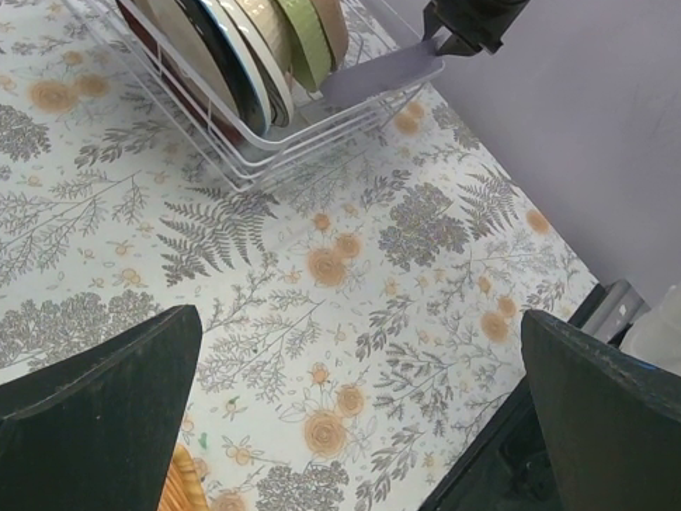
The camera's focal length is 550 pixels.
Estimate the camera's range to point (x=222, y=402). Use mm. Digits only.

470

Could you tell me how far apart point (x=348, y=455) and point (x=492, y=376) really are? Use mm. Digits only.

205

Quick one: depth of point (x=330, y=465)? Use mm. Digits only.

484

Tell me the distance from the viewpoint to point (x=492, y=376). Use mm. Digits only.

612

